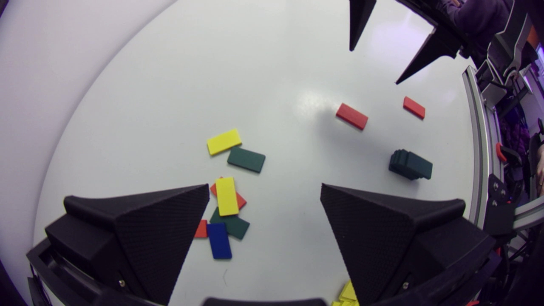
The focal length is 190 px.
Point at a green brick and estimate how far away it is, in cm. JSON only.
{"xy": [244, 158], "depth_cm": 22.5}
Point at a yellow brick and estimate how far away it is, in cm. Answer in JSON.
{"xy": [223, 141], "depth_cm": 23.6}
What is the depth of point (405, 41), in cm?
30.2
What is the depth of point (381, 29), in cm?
31.9
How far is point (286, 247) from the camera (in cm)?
18.3
